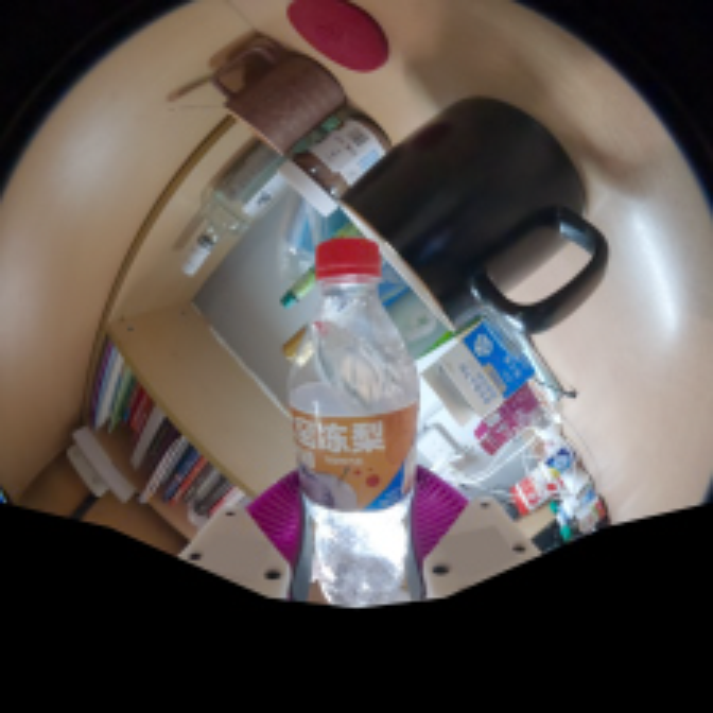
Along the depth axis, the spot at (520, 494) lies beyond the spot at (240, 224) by 8.7 inches.
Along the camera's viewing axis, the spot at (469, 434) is 28.4 inches out.
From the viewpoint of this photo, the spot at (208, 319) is 25.0 inches away.
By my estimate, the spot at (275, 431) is 21.4 inches from the camera.
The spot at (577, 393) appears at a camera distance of 10.5 inches.
